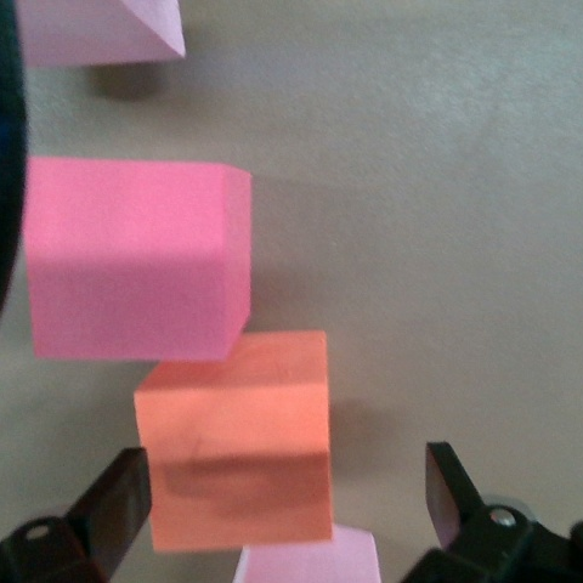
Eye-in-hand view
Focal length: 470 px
In standard pixel coordinates, does the orange block at <237, 439> have a larger x-coordinate than the pink block at <135, 260>? Answer in JSON. Answer: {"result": "yes"}
Would nudging the orange block at <237, 439> rightward in the camera's view give it more room from the pink block at <135, 260>? Answer in JSON. Answer: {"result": "yes"}
Compared with the orange block at <237, 439>, does the pink block at <135, 260> have more room between it and the photo's bottom edge? Answer in JSON. Answer: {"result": "yes"}
